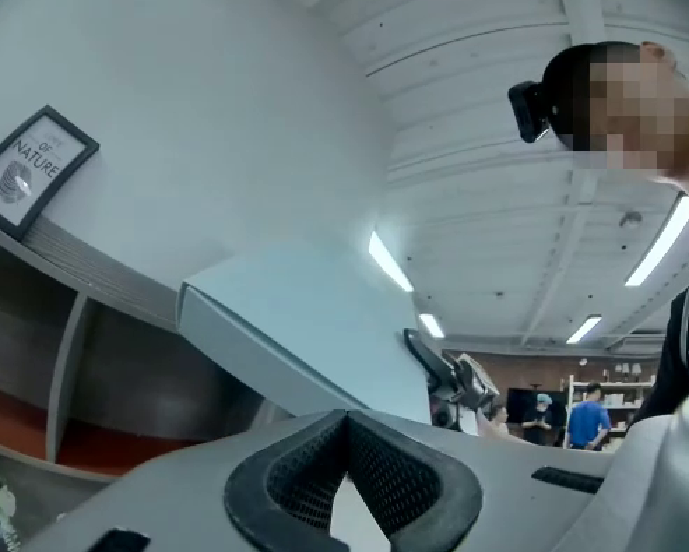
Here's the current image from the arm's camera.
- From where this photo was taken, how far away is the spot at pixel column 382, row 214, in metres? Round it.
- Close to 2.15 m.
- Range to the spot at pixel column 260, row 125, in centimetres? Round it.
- It's about 50 cm away.
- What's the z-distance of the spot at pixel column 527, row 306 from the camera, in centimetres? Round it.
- Somewhere near 268 cm.
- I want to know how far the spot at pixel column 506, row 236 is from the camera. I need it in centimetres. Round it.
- It's 188 cm away.
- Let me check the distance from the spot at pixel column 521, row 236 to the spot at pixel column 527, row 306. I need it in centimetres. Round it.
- My estimate is 162 cm.
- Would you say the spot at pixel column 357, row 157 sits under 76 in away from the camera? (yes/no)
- yes
